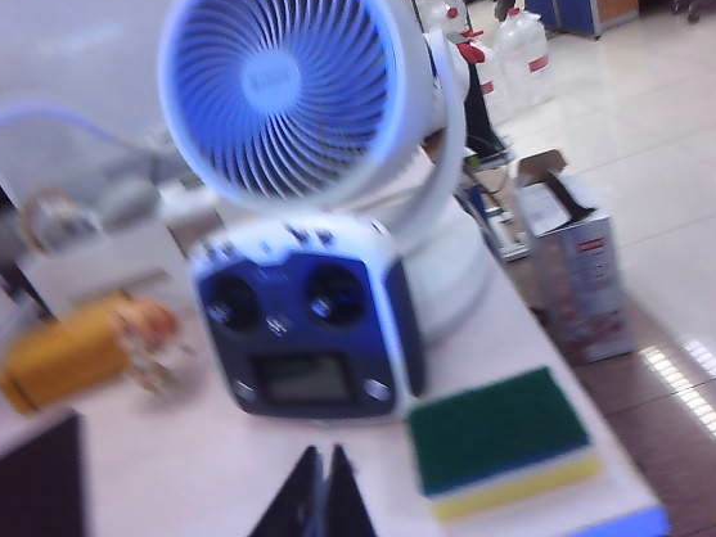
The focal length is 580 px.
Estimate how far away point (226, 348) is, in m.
0.46
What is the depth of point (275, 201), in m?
0.44
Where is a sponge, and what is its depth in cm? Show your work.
Pixel: (505, 441)
Edges: (418, 468), (578, 419)
Size in pixels = √((578 − 418)² + (468 − 419)²) = 167 px
Real size ≈ 10.1 cm
Distance from the camera = focal length × real size ÷ size in pixels = 580 × 10.1 ÷ 167 = 35.1 cm
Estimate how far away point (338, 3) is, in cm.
40.4
